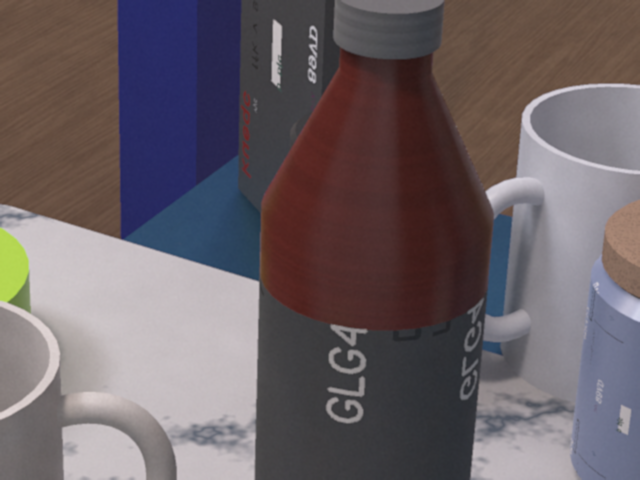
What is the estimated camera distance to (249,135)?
85.9cm

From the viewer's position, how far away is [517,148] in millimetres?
2496

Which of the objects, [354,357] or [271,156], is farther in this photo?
[271,156]

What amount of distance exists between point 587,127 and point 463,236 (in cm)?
25.9

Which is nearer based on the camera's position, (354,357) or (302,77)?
(354,357)

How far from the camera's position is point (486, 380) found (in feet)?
2.394

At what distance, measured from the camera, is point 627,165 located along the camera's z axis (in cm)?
75.9

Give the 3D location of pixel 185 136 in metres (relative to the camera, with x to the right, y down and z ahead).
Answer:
(-0.133, -0.102, 1.792)

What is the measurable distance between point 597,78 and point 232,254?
1.984 m

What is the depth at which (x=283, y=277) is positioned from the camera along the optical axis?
0.512 meters

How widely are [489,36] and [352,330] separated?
2.415 meters

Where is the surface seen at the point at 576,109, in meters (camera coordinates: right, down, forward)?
(0.105, -0.054, 0.743)

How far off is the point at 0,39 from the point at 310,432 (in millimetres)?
2344

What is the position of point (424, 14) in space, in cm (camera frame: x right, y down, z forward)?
(2.8, -6.0, 48.6)

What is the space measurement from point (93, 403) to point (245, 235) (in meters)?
0.286

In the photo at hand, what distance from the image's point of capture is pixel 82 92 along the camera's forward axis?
2615mm

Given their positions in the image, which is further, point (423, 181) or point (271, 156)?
point (271, 156)

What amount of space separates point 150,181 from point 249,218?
98.7 centimetres

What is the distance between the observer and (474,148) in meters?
2.491

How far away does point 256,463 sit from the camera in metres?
0.558

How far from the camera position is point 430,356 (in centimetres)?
51.3
